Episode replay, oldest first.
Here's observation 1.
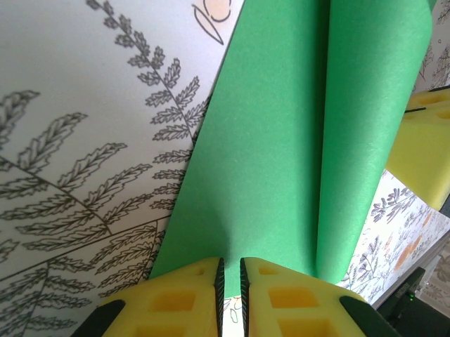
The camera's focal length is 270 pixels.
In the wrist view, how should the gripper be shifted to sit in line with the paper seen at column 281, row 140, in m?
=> right: 0.015 meters / up: 0.042 meters
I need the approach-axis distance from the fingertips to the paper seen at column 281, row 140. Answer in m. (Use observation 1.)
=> 0.012 meters
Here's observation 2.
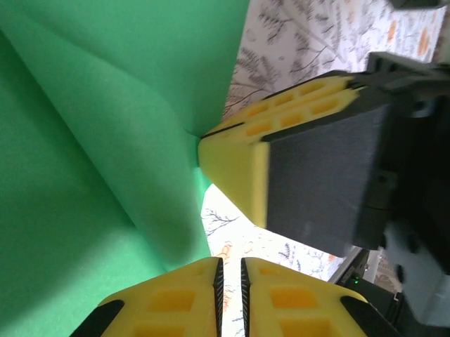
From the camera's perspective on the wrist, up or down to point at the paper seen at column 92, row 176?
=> up
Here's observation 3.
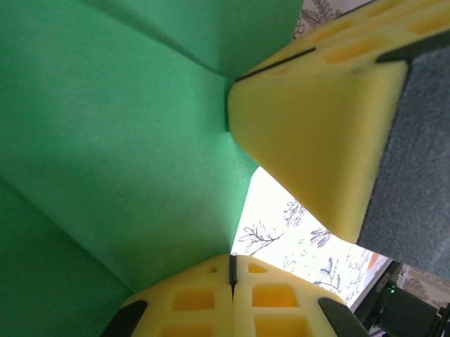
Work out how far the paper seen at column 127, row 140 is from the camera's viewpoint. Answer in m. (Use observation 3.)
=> 0.053 meters
